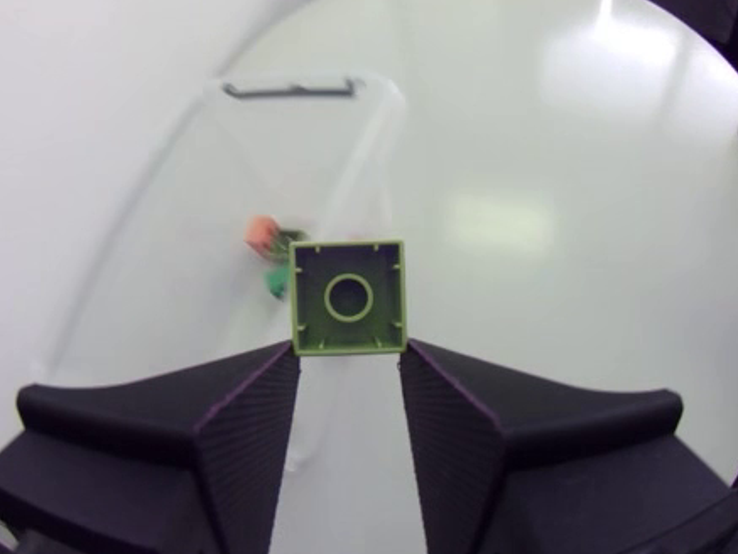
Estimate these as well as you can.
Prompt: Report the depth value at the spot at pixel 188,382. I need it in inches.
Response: Around 2.5 inches.

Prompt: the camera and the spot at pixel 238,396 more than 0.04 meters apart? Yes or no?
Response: yes

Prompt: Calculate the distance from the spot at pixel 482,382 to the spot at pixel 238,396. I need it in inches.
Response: Around 1.7 inches.

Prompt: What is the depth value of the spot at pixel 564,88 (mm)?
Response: Estimated at 414 millimeters.

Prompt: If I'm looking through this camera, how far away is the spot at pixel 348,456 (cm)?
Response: Around 29.0 centimeters.

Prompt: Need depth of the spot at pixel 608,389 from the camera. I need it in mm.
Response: It's about 268 millimeters away.

